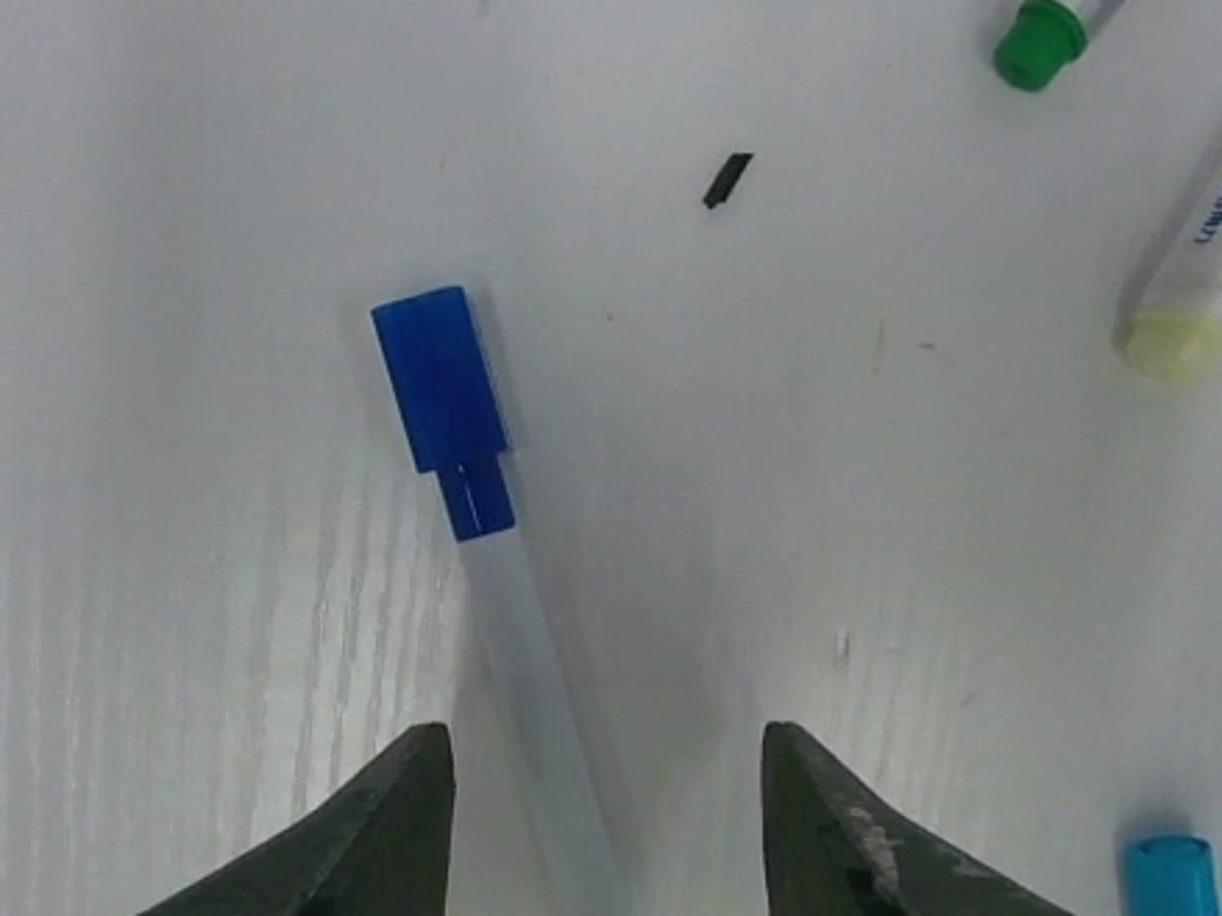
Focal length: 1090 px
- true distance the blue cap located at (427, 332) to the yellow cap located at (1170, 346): 10.2 centimetres
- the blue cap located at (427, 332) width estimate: 1.2 centimetres
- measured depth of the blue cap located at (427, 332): 14.5 centimetres
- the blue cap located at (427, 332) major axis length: 3.3 centimetres
